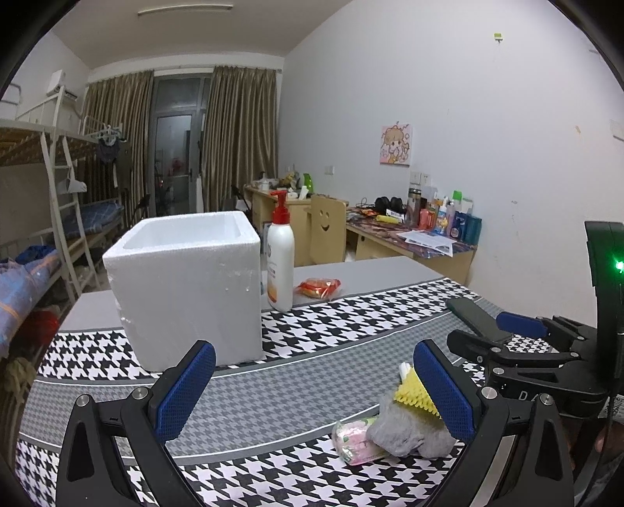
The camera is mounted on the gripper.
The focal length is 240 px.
Operator: Which statement about distance from the camera is false: the red snack packet @ <318, 288> is nearer or the pink-and-green packet @ <357, 440> is nearer?
Robot: The red snack packet is nearer.
Operator: To centre the grey cloth @ <410, 433> in the photo, should the camera be panned right or left?
Robot: Right.
Operator: Would `dist(the red-capped pump bottle @ <280, 254>) > dist(the pink-and-green packet @ <357, 440>)` evaluate to true, with dist measured from the camera?
Robot: Yes.
